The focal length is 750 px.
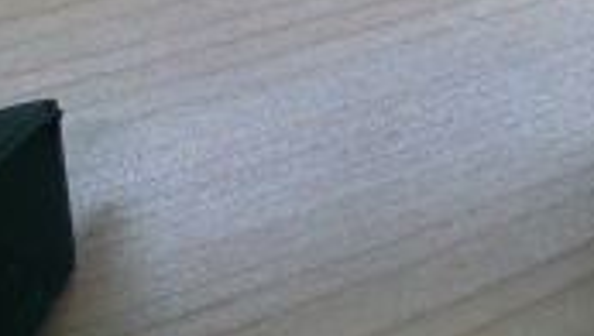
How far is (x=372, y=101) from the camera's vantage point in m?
0.113

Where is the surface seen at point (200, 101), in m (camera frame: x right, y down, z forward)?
(-0.015, -0.010, 0.114)

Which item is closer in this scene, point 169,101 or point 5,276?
point 5,276

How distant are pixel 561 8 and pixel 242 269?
0.066 meters

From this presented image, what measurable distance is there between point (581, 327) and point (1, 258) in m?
0.073

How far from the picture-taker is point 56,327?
0.332ft

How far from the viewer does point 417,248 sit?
105 mm

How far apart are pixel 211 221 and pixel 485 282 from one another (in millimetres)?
39

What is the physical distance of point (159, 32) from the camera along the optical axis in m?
0.119

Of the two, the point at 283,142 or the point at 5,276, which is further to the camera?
the point at 283,142

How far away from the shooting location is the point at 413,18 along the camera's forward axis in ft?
0.391

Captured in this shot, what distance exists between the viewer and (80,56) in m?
0.117

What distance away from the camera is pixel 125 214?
10.7 cm

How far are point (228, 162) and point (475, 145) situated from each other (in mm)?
37

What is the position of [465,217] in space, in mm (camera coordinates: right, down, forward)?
(24, 7, 106)

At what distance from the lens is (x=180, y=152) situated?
111mm

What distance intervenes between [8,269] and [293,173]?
44 millimetres

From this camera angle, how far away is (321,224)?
106mm

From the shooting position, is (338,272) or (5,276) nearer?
(5,276)

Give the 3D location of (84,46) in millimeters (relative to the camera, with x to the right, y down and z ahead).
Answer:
(-34, -19, 117)
